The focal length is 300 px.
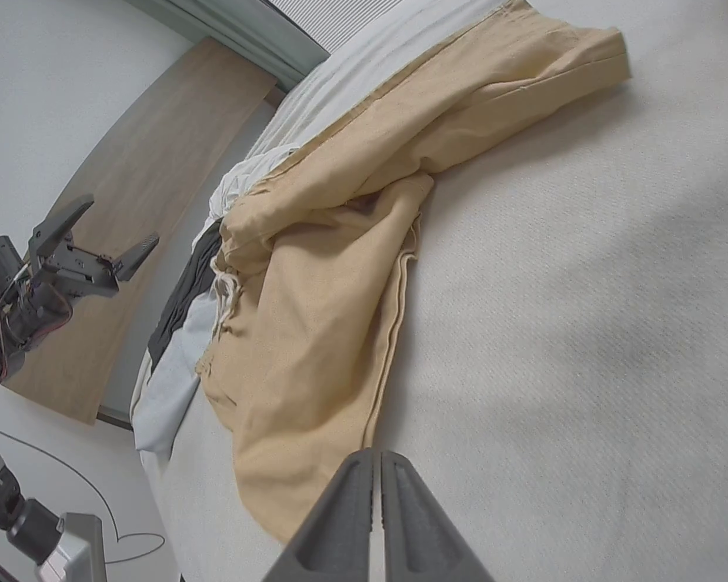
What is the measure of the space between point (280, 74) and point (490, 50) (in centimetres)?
131.1

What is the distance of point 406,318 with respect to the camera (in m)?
0.165

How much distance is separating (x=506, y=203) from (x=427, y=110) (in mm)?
66

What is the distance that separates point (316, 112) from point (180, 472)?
2.142 ft

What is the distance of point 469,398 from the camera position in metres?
0.119

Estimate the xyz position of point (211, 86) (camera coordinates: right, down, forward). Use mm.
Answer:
(-616, -818, 1016)

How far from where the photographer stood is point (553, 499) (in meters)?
0.077

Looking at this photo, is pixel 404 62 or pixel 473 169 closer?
pixel 473 169

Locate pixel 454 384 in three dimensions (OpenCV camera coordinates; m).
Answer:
(0.039, 0.041, 0.127)

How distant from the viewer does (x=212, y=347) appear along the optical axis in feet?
1.132

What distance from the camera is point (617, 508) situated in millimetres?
61

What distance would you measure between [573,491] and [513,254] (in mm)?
100

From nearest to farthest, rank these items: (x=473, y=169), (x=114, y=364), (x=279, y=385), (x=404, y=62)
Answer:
(x=279, y=385) < (x=473, y=169) < (x=404, y=62) < (x=114, y=364)

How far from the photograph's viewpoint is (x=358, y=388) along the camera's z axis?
0.153 m

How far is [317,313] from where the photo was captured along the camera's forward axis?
0.161m

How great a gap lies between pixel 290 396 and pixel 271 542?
0.113 meters

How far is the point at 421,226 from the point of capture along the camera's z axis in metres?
0.188

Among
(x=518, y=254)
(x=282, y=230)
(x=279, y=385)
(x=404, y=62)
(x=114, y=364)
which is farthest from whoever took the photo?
(x=114, y=364)

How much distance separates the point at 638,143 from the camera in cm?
9.8

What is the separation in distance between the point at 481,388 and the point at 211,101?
53.46 inches

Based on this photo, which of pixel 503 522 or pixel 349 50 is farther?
pixel 349 50

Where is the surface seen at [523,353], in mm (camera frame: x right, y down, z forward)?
(63, 24, 110)
